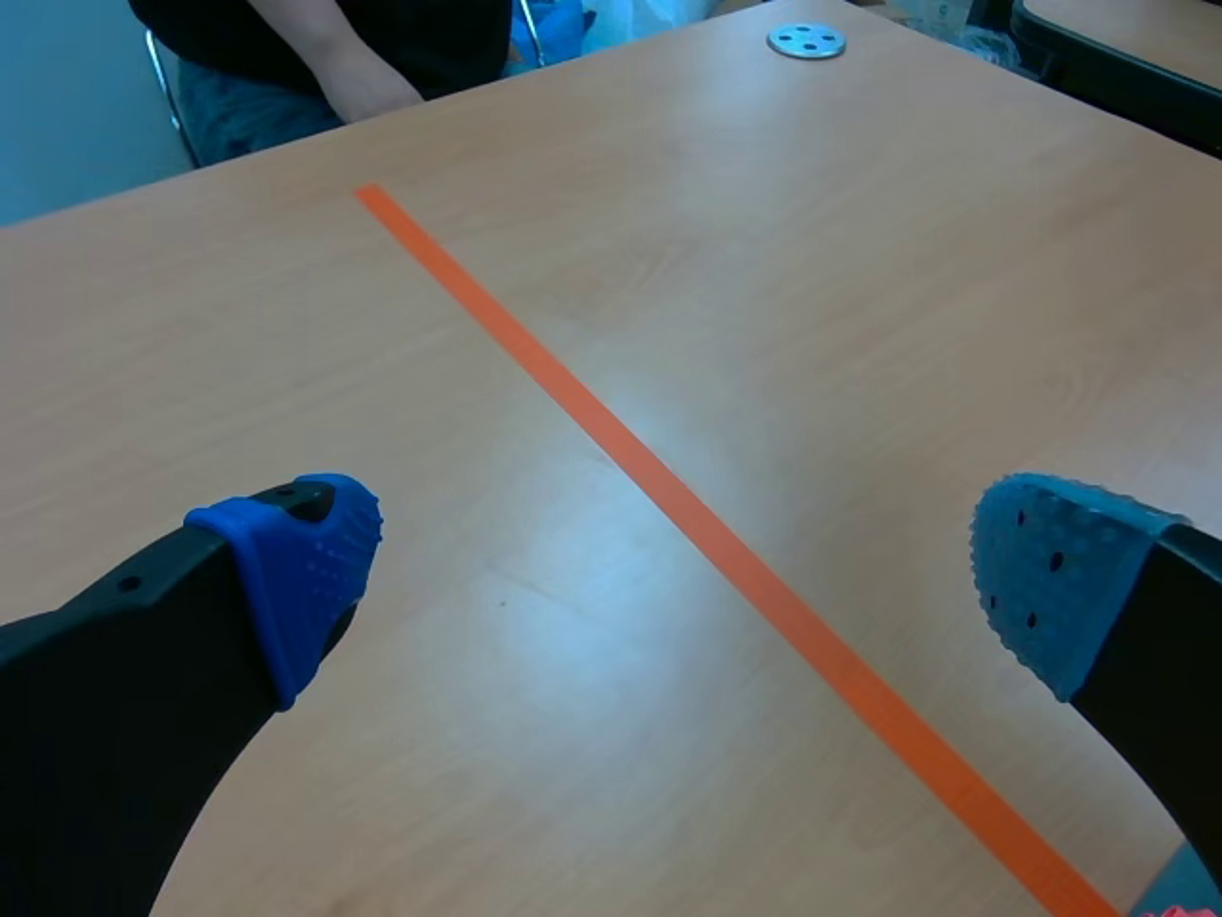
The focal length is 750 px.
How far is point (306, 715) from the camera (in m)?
0.299
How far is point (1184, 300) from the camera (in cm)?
47.6
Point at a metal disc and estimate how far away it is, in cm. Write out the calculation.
Position in the image: (806, 39)
Opposite edges: (768, 42), (844, 42)
Apparent size = 844 - 768 = 76 px
Physical size ~ 7.2 cm
Depth = focal length * physical size / apparent size = 750 * 7.2 / 76 = 71.1 cm
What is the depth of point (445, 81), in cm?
78.2
